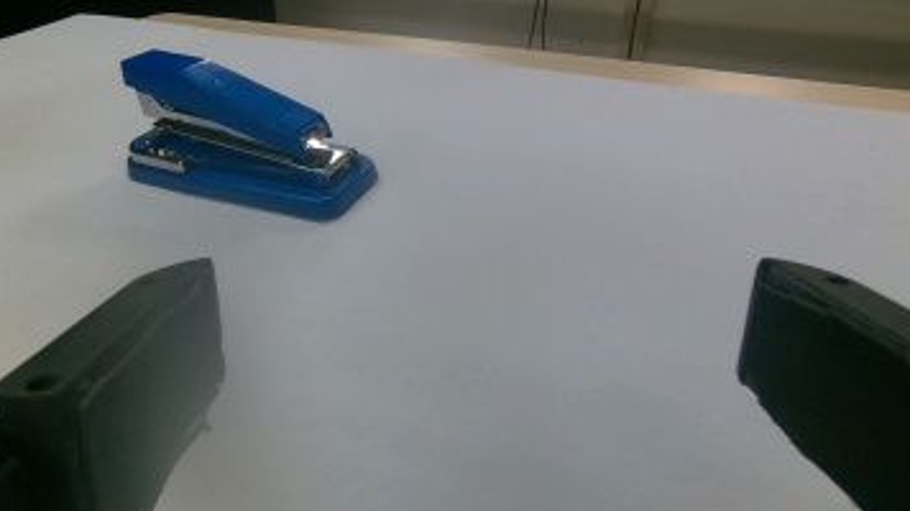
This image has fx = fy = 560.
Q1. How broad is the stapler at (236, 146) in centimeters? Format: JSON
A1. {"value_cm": 5.8}

